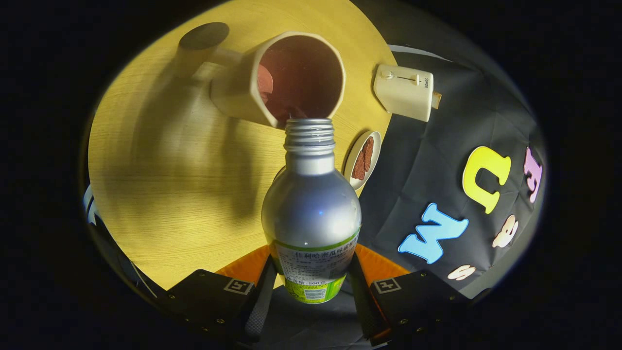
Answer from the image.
How far is the cup located at (x=291, y=77) away from the point at (x=408, y=238) in mm? Tell me briefly.

Roughly 845 millimeters.

Which one is more in the foreground, the cup located at (x=291, y=77) or the point at (x=418, y=230)? Answer in a sentence.

The cup located at (x=291, y=77) is nearer the lens.

Where along the depth axis is the point at (x=356, y=86), counting from the camera in mm? Tell me briefly.

323 millimeters or so.

Estimate depth: the point at (x=368, y=213). Give it in mm. Tell me briefly.

758 millimeters from the camera.

The point at (x=308, y=218) is how far from the camera in mm? Tell me briefly.

75 millimeters or so.

Find the depth of the point at (x=428, y=110). Give it in mm. Tell me briefly.

Looks like 347 millimeters.

